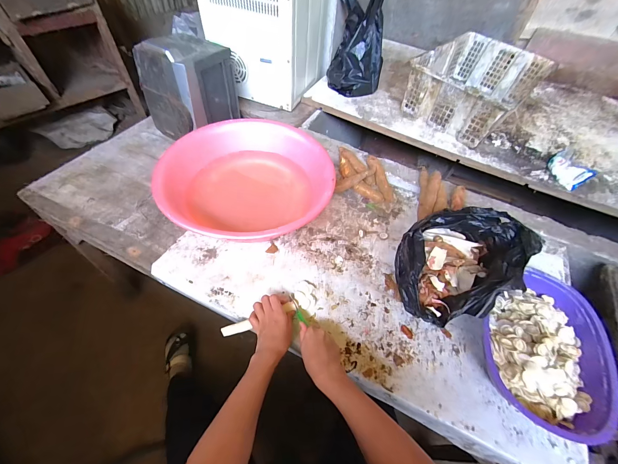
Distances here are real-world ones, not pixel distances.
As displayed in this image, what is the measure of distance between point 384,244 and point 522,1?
4.051 feet

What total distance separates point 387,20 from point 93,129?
1.851m

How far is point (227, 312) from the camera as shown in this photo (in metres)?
0.565

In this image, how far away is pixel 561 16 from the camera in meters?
1.090

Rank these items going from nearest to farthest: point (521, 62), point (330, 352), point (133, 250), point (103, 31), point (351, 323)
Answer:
point (330, 352)
point (351, 323)
point (133, 250)
point (521, 62)
point (103, 31)

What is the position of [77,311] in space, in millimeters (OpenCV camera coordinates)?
(-932, 318, 1080)

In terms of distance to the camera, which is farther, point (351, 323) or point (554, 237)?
point (554, 237)

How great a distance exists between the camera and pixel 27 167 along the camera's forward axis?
4.927ft

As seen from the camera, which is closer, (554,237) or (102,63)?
(554,237)

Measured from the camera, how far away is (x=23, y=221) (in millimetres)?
1304

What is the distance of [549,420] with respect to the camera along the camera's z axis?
44.1 cm

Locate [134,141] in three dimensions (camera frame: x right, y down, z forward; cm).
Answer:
(-55.8, -29.0, 85.6)

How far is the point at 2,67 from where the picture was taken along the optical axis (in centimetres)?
140.3

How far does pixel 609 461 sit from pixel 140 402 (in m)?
1.512

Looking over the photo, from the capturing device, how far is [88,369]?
1013mm

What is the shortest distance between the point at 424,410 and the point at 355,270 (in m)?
0.292

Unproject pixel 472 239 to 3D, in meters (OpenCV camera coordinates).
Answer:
(0.419, 0.018, 0.687)

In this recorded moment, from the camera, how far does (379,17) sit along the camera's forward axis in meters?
0.885

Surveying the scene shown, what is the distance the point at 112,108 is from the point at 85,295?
55.88 inches

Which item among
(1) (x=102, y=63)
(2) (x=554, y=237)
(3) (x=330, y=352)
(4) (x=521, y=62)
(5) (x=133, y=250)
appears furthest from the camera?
(1) (x=102, y=63)

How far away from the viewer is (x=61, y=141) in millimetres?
1644

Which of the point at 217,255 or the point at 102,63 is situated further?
the point at 102,63

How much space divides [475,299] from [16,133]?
7.186 ft
